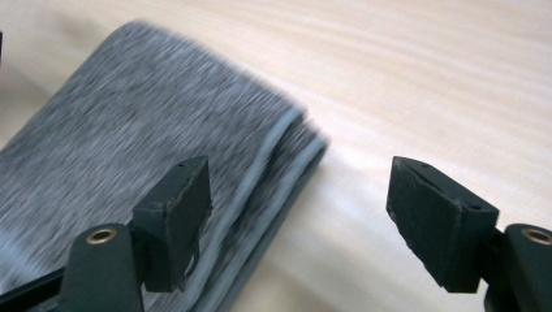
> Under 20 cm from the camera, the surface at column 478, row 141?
yes
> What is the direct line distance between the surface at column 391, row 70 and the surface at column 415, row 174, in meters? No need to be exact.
I get 0.13 m.
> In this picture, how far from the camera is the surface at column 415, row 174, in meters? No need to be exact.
Estimated at 0.08 m.
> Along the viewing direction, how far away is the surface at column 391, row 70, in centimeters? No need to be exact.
Around 19 cm.
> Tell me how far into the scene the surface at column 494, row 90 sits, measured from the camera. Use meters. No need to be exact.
Approximately 0.17 m.
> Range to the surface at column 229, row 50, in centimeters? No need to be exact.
The surface at column 229, row 50 sits about 21 cm away.
